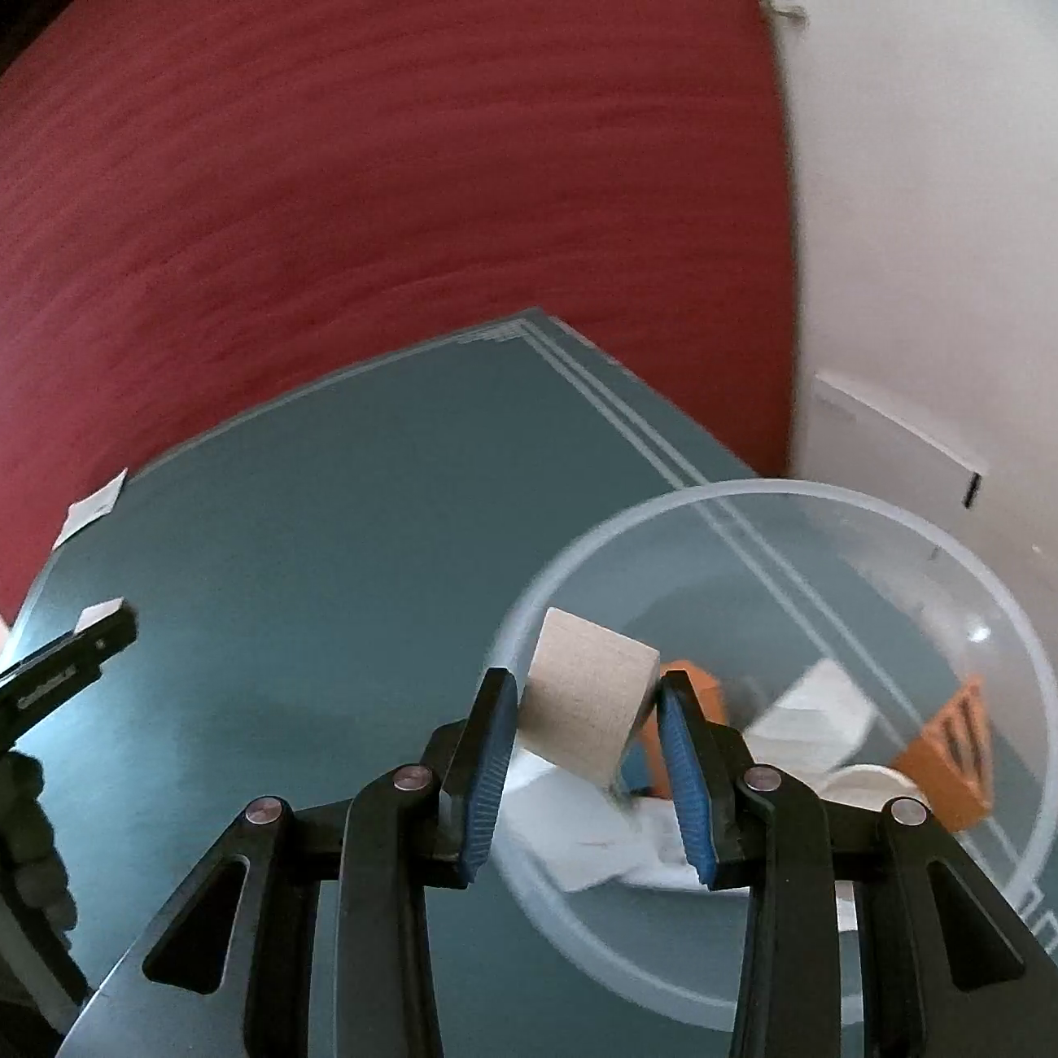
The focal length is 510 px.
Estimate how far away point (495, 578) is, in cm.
27.2
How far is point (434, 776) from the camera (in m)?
0.078
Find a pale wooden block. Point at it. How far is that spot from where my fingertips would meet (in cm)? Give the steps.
Where the fingertips would meet: pixel (582, 688), depth ≈ 12.9 cm
Pale wooden block: pixel (586, 700), depth ≈ 11.5 cm
Ahead = object depth − fingertip depth = 11.5 − 12.9 = -1.4 cm
Right of the fingertips ≈ 0.1 cm
Down from the fingertips ≈ -0.1 cm
Distance = √(ahead² + right² + down²) = √((-1.4)² + 0.1² + (-0.1)²) = 1.4 cm
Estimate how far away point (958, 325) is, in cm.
51.7
